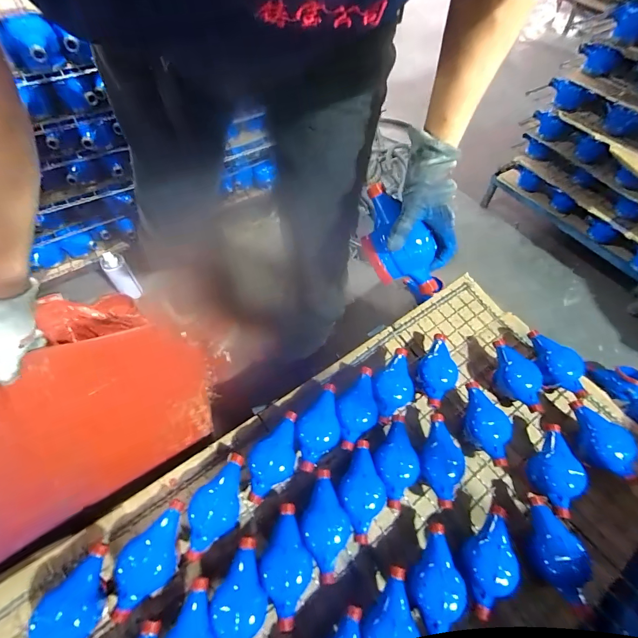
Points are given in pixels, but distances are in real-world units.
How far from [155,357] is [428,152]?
515 mm

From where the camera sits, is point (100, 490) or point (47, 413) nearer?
point (47, 413)

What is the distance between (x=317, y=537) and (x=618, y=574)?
0.496m

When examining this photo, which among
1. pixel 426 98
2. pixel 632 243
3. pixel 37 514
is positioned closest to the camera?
pixel 37 514

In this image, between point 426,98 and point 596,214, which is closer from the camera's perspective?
point 596,214

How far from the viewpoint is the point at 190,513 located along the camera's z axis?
0.551 meters

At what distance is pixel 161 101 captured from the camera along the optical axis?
43.5 cm

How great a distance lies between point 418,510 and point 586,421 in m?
0.362

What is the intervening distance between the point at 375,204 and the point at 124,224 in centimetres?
85.4

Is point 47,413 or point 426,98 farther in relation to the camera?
point 426,98

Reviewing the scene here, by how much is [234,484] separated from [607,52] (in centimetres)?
138.1

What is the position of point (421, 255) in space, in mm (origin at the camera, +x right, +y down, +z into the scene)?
(137, -84, 459)

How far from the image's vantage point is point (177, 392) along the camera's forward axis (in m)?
0.618

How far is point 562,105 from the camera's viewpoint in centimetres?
105.5

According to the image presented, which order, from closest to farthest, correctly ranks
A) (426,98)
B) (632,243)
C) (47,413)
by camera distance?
(47,413)
(632,243)
(426,98)

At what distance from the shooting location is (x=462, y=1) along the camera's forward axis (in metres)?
0.321

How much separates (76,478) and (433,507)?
635 millimetres

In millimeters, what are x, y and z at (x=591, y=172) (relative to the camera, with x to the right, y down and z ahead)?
(853, -459, 1083)

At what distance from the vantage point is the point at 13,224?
37.6 centimetres

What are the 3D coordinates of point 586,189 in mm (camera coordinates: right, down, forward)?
(856, -415, 1109)

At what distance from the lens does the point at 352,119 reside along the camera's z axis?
45.5 cm

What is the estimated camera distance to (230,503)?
22.11 inches

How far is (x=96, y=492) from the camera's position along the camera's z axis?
633 millimetres
